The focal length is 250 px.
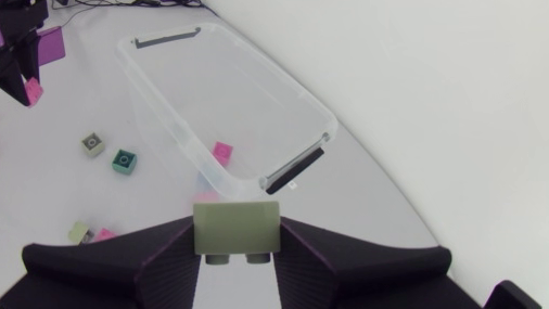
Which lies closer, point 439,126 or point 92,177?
point 92,177

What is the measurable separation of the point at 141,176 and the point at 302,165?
10.06 inches

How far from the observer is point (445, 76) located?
41.0 centimetres

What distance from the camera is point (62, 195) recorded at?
0.271 metres

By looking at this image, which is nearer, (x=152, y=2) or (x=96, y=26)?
(x=96, y=26)

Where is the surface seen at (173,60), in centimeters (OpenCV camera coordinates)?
(-16.9, -16.4, 37.5)

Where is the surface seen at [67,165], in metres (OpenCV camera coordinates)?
(-0.337, 0.018, 0.301)

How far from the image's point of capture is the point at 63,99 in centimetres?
36.5

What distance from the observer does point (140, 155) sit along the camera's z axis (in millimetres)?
372

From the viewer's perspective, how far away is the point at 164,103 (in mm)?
227

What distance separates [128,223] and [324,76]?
0.572 m

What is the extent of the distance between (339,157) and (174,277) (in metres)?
0.525

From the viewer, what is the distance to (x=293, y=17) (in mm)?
617

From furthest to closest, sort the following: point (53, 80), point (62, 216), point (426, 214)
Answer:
point (426, 214) > point (53, 80) > point (62, 216)

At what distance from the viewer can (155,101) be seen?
232 millimetres

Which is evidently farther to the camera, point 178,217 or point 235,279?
point 178,217

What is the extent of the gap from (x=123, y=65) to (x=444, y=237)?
77.6 centimetres

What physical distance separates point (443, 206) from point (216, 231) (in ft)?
2.043

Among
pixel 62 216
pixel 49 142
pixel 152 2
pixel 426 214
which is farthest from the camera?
pixel 152 2

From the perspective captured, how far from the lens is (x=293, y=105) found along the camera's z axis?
346 mm

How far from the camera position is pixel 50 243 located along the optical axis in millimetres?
223

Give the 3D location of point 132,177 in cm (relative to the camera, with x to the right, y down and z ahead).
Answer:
(-22.2, 3.6, 34.3)

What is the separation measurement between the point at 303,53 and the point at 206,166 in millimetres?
548
